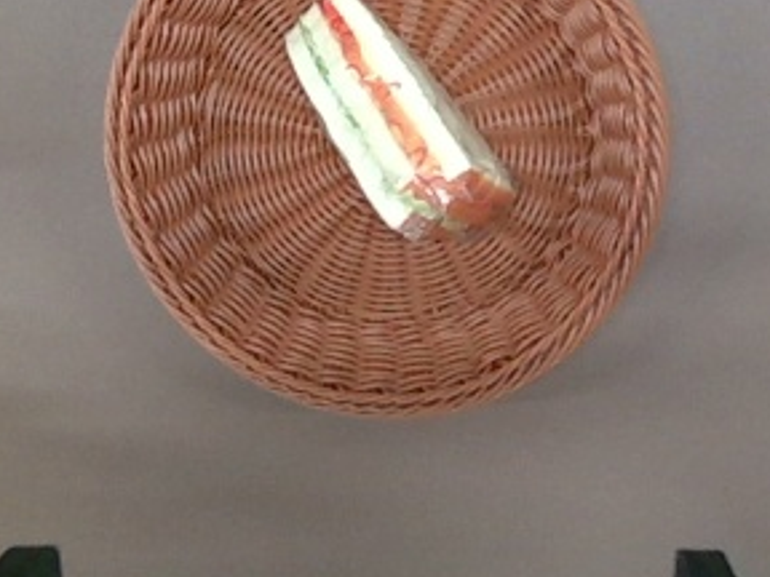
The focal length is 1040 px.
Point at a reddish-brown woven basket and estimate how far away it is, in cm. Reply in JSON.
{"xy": [252, 231], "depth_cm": 59.3}
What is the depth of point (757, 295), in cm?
60.2
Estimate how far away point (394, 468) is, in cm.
63.2
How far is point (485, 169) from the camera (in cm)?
49.0
